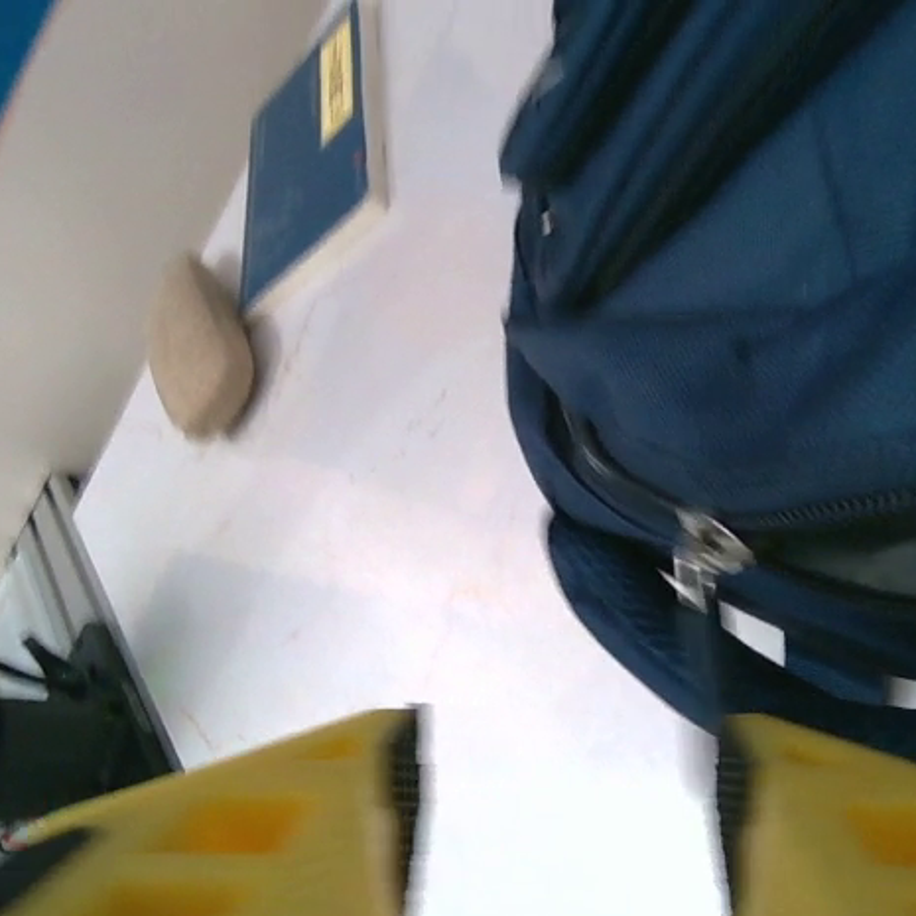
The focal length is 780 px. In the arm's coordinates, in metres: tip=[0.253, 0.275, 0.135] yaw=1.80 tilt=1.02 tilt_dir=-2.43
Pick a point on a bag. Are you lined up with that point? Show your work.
Bag: pixel (881, 257)
Where the gripper would land, going straight down: (884, 771)
Gap right in the image: about 0.032 m
Gap up in the image: about 0.098 m
Image right, in the arm's axes = (cos(yaw), sin(yaw)) = (cos(1.80), sin(1.80)) = (-0.227, 0.974)
Image up, in the arm's axes = (-sin(yaw), cos(yaw)) = (-0.974, -0.227)
Move = gap right * image right + gap up * image up = 0.032 * (-0.227, 0.974) + 0.098 * (-0.974, -0.227) = (-0.103, 0.009) m
Goal = tip + move = (0.253, 0.275) + (-0.103, 0.009) = (0.150, 0.284) m
Distance to move = sqrt((-0.103)^2 + 0.009^2) = 0.103 m
Lined up (within 0.02 m)? 0.103 >= 0.02, so no
